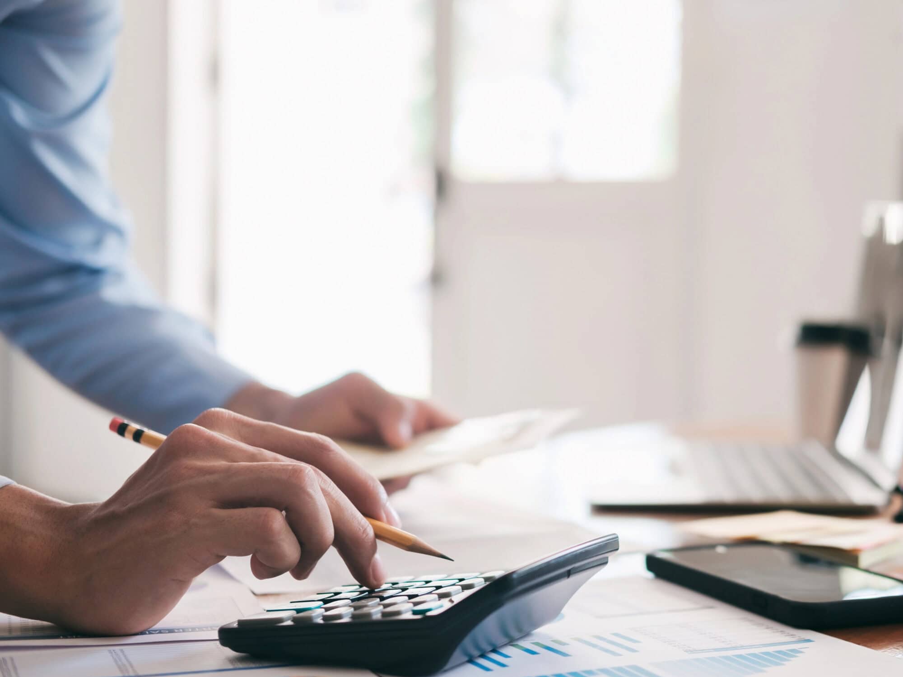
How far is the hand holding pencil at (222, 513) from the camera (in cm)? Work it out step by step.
Opposite edges: (0, 563), (384, 489)
Physical size across the view ≈ 18.1 cm
Size in the image = √((384 − 0)² + (563 − 489)²) = 391 px
Focal length ≈ 1700 px
Depth = focal length × physical size ÷ size in the image = 1700 × 18.1 ÷ 391 = 78.7 cm
